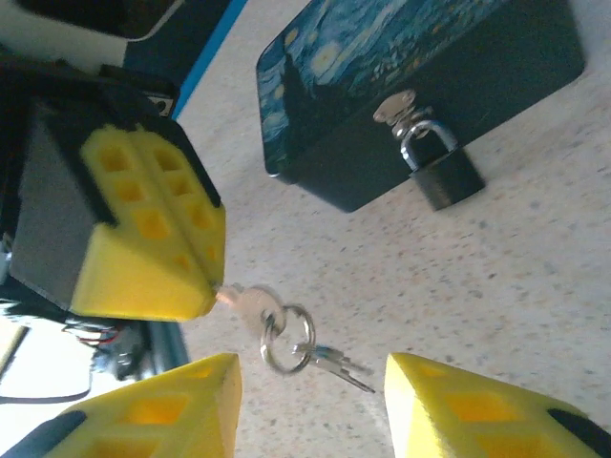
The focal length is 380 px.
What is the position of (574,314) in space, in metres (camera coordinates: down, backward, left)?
(0.036, -0.164, -0.118)

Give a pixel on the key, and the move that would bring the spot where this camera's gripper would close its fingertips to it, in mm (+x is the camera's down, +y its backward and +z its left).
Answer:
[246, 305], offset (-13, -17, 19)

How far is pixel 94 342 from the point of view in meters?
0.50

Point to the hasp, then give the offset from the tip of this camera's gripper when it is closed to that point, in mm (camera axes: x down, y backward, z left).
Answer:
[393,107], offset (-99, -99, -43)

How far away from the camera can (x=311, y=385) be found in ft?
0.82

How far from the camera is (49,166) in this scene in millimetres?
103

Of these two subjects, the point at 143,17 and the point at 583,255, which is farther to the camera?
the point at 583,255

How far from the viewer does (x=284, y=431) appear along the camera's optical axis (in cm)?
25.4

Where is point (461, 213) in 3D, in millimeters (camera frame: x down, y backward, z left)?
(-11, -216, -90)

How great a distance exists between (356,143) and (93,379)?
50.5 cm

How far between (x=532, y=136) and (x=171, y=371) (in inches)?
8.32

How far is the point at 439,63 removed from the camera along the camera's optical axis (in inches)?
6.83

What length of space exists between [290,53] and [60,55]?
0.530ft

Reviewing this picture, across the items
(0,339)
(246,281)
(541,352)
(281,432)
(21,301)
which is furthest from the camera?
(0,339)

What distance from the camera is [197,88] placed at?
596 millimetres

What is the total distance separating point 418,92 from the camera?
18.7 cm

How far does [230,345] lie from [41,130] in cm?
25.8

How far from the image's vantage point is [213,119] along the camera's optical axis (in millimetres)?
509

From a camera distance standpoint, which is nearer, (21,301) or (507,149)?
(507,149)

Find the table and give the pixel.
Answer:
(535, 248)
